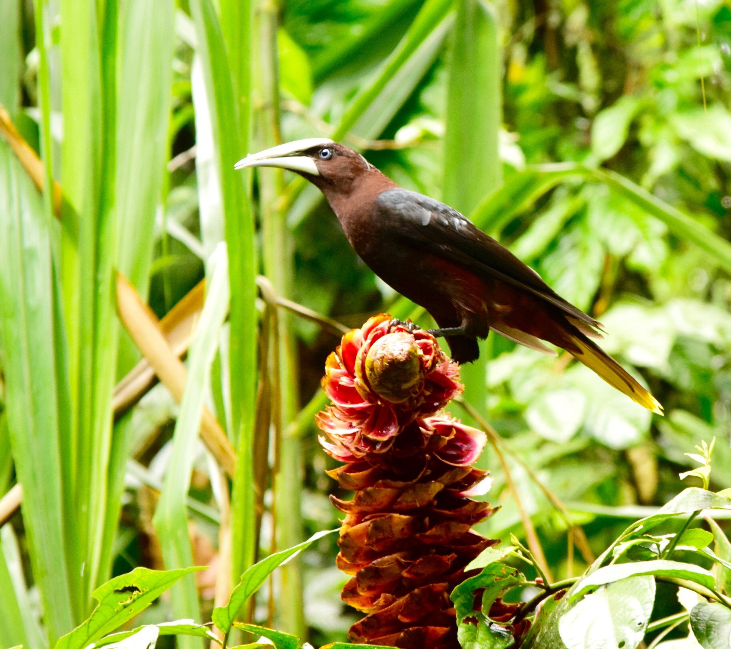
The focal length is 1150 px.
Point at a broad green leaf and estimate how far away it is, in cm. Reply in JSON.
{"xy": [642, 571], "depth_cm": 76.4}
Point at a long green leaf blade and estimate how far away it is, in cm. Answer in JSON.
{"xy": [256, 581], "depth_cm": 82.6}
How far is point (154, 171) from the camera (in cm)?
113.8
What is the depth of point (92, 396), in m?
1.078
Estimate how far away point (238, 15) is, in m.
1.164
